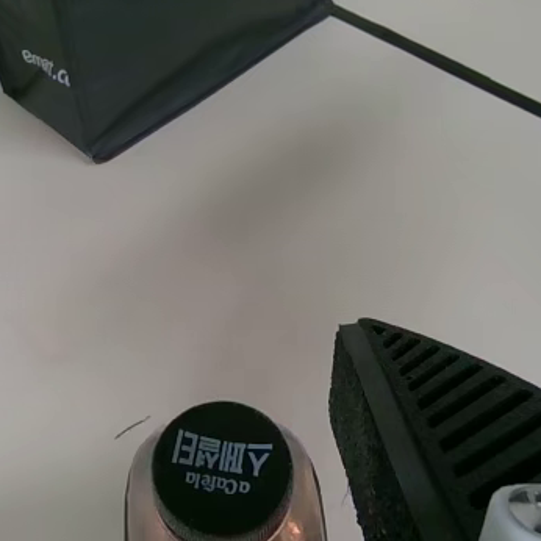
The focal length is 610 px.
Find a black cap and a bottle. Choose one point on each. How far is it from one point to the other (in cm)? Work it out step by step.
Black cap: pixel (221, 469), depth ≈ 16.4 cm
Bottle: pixel (224, 512), depth ≈ 15.8 cm
Difference in the image plane ≈ 0.9 cm
Depth difference = 16.4 - 15.8 = 0.6 cm
Total distance = √(difference in the image plane² + depth difference²) = √(0.9² + 0.6²) = 1.1 cm
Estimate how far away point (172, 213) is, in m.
0.443
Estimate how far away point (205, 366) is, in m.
0.370
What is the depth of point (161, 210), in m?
0.445
